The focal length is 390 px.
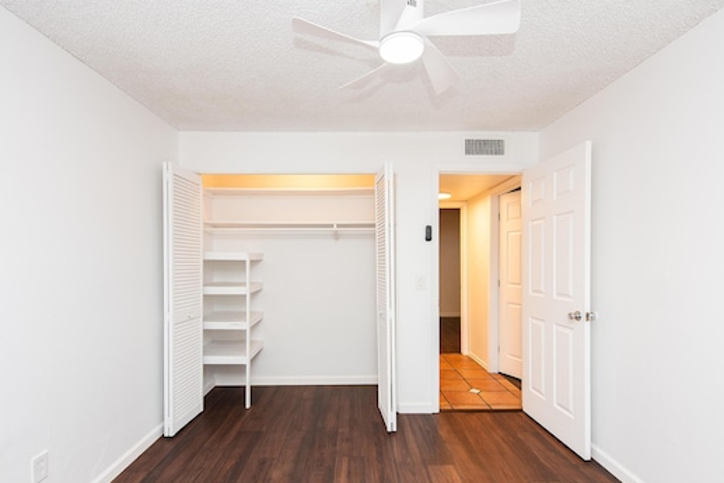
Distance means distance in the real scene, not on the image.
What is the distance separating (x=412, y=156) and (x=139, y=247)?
2282mm

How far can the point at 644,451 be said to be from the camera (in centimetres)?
213

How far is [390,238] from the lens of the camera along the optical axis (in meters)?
2.90

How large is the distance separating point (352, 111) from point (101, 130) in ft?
5.42

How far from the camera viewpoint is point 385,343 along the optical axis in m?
3.00

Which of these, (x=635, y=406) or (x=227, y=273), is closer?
(x=635, y=406)

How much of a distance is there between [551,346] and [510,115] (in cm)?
181

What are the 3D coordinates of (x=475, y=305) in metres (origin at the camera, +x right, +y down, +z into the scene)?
(1.51, 0.87, 5.14)

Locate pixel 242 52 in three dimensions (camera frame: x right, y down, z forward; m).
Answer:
(-0.65, -1.02, 2.18)

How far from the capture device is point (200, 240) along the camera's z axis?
11.1 feet

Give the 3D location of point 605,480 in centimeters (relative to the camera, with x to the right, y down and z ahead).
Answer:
(148, 145, 228)

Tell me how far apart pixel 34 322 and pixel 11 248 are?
1.20ft

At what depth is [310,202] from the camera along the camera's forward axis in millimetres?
4207

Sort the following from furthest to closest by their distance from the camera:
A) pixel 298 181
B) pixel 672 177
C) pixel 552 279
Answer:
pixel 298 181
pixel 552 279
pixel 672 177

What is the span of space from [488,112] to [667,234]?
1511mm

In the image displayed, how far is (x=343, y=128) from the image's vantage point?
11.1 ft

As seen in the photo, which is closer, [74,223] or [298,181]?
[74,223]

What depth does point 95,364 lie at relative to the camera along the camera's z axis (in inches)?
87.4

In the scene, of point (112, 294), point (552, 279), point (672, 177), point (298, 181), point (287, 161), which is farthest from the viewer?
point (298, 181)

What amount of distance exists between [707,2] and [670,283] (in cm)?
129

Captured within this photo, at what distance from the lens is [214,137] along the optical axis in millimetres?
3485

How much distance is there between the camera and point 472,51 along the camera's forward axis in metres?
2.16

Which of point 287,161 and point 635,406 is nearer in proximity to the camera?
point 635,406
